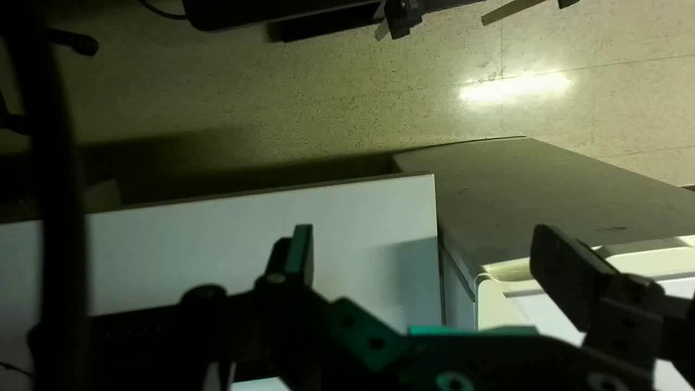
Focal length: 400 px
Q: Please tell me the depth of the spot at (x=211, y=370) as seen from the camera. Use m.
A: 0.08
Q: Range to the spot at (x=367, y=27)? Use m.
A: 1.33
Q: Length of the straight line joining the spot at (x=423, y=164) and the spot at (x=217, y=39)? Use m.
A: 0.81
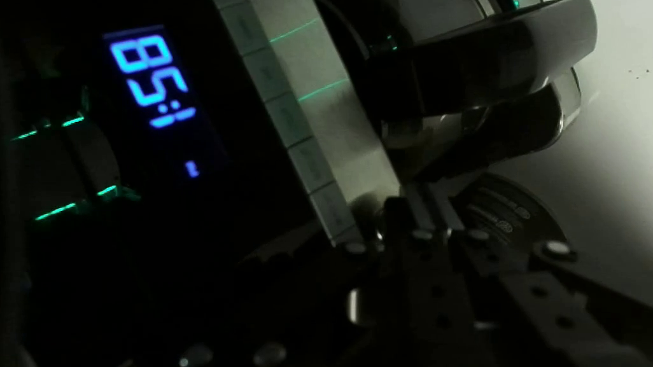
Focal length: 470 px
Q: Please tell me the depth of the spot at (x=429, y=189) as seen from the camera. Use m.
A: 0.16
Q: Range to the spot at (x=310, y=19)? Use m.
A: 0.17
Q: Length of the straight line joining the spot at (x=419, y=192) and the spot at (x=310, y=19)? Use m.
A: 0.07
